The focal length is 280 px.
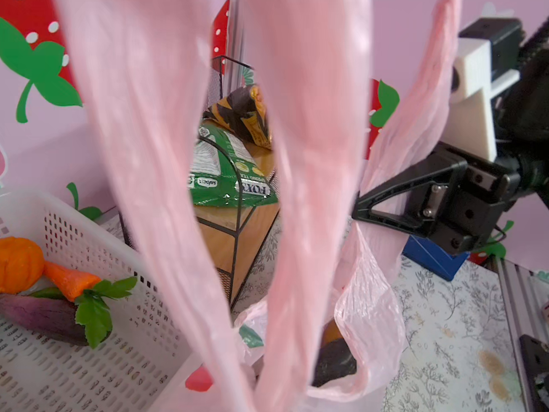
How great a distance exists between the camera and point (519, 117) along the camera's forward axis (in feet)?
0.817

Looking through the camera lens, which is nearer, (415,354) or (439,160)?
(439,160)

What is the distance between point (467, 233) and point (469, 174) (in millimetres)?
44

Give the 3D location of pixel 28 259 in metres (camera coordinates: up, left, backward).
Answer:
(-0.063, 0.311, -0.338)

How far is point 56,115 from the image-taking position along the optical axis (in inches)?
15.89

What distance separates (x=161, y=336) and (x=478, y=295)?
0.580 m

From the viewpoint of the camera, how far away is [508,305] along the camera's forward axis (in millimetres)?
554

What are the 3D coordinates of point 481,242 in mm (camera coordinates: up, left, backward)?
(-28, -166, -235)

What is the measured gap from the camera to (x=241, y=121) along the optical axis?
17.20 inches

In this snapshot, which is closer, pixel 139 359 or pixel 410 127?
pixel 410 127

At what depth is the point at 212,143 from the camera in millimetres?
331

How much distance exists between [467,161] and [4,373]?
0.498 m

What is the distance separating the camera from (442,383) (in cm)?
40.4

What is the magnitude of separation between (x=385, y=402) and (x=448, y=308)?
23.6 cm

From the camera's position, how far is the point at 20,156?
37.7 cm

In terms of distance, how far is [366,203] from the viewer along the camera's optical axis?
0.228 m

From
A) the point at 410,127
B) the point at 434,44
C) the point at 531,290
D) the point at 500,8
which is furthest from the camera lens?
the point at 531,290

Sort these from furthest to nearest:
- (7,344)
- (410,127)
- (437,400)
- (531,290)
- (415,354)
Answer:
(531,290)
(415,354)
(437,400)
(7,344)
(410,127)

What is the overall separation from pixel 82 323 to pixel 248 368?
28.8cm

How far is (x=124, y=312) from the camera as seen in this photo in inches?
13.51

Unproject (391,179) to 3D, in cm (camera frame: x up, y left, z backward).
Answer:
(1.8, -9.0, -22.4)

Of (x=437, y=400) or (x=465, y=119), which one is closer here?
(x=465, y=119)

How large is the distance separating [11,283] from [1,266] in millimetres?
24
